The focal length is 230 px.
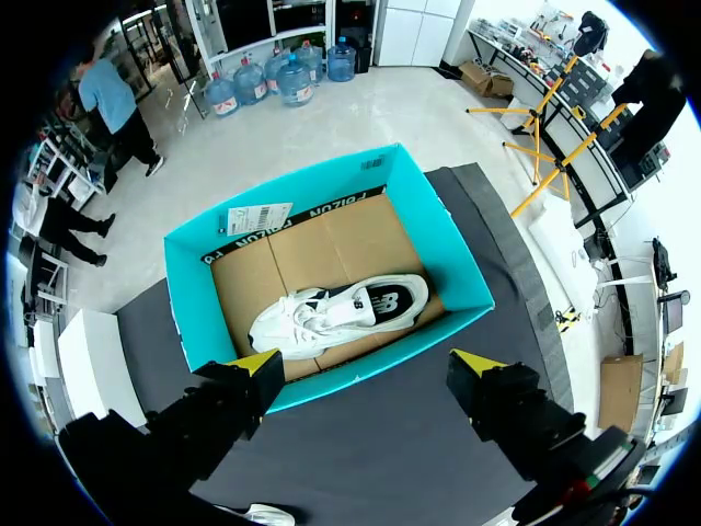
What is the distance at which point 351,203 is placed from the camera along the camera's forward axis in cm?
44.8

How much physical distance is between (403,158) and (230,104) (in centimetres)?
209.1

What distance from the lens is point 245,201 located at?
29.1 cm

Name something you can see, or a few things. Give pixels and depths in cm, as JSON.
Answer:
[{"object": "paper tag", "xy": [257, 217], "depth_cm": 34.3}]

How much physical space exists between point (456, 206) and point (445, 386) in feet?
1.257

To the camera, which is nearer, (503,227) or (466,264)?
(466,264)

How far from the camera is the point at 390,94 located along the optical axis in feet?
5.489

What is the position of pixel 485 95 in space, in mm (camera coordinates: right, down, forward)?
(1381, -2023, 1839)

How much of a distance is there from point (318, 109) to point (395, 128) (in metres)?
0.671

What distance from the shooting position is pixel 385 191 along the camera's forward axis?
1.483 ft

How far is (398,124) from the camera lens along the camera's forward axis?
1557mm

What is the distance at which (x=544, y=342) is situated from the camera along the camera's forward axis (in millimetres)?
421

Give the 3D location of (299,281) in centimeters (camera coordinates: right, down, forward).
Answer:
(-12.2, 2.1, 40.5)

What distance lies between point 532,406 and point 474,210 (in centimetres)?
51.2

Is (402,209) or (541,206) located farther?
(541,206)

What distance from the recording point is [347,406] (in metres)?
0.358

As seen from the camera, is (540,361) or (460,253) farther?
(540,361)

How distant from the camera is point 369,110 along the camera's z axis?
5.178 feet
